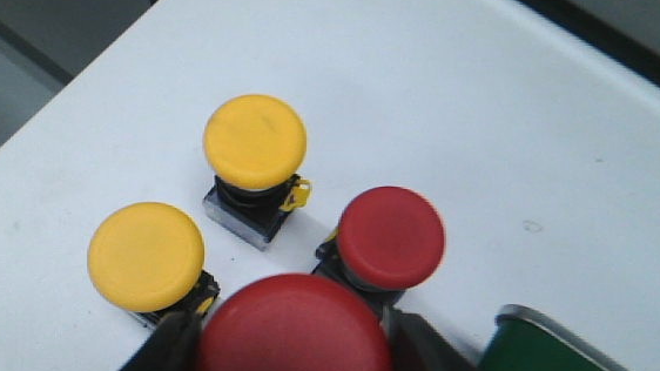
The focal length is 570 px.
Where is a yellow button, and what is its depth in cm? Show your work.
Position in the image: (255, 134)
Endpoints: (203, 142), (305, 142)
Apparent size = 305 − 203 = 102 px
Physical size ≈ 3.7 cm
Distance = focal length × physical size ÷ apparent size = 570 × 3.7 ÷ 102 = 20.7 cm
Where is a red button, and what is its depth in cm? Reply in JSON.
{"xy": [294, 365], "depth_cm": 10.5}
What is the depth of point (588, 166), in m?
0.304
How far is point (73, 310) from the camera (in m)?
0.259
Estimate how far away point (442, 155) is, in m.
0.301
